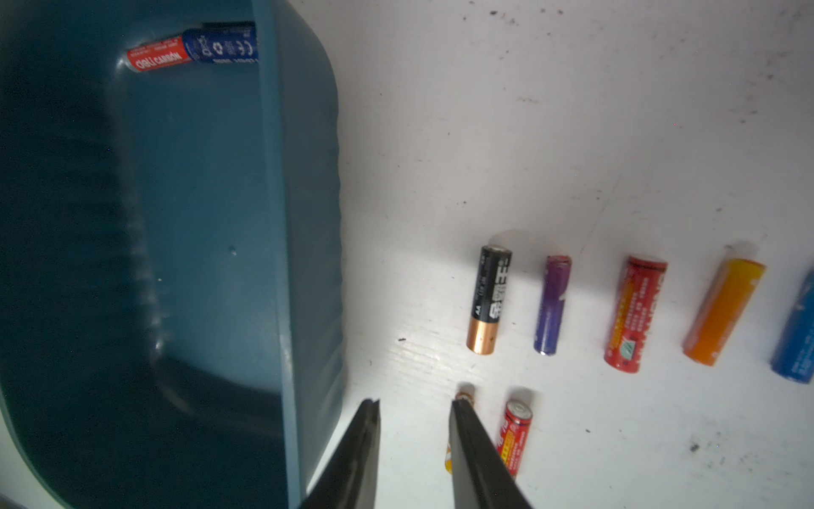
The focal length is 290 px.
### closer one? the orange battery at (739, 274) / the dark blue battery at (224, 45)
I'd say the orange battery.

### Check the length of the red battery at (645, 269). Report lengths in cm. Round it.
5 cm end to end.

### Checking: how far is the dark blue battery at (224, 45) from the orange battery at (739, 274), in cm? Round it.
That's roughly 24 cm.

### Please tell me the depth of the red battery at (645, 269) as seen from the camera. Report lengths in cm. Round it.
Looks like 11 cm.

